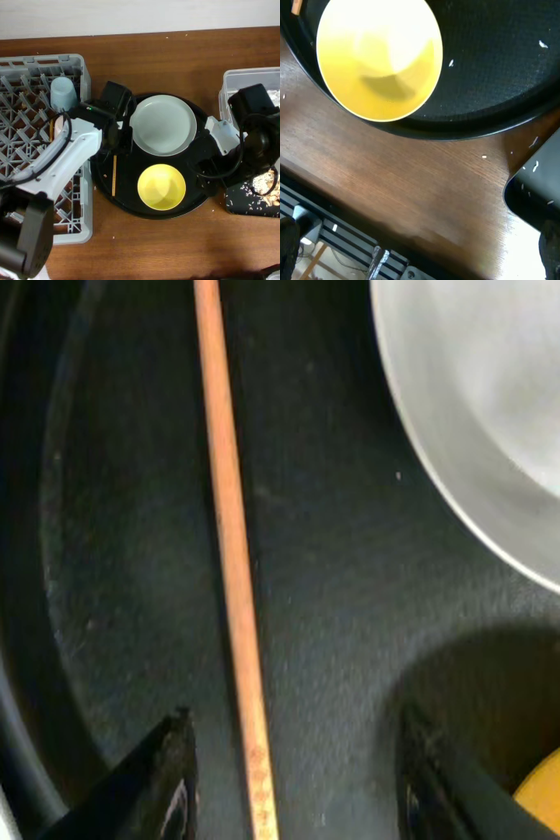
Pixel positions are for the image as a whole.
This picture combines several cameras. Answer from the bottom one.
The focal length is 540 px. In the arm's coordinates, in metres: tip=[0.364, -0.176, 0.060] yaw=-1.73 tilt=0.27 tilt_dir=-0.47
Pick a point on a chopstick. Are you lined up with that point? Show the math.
Chopstick: pixel (230, 545)
Where the gripper would land: (279, 617)
Gap right in the image ~ -0.014 m
Gap up in the image ~ 0.022 m
Image right, in the arm's axes = (cos(yaw), sin(yaw)) = (cos(-1.73), sin(-1.73)) = (-0.159, -0.987)
Image up, in the arm's axes = (-sin(yaw), cos(yaw)) = (0.987, -0.159)
Move = gap right * image right + gap up * image up = -0.014 * (-0.159, -0.987) + 0.022 * (0.987, -0.159) = (0.024, 0.010) m
Target = tip + move = (0.364, -0.176) + (0.024, 0.010) = (0.388, -0.166) m
Length of the move = sqrt(0.024**2 + 0.010**2) = 0.026 m
Lined up (within 0.02 m)? 0.026 >= 0.02, so no
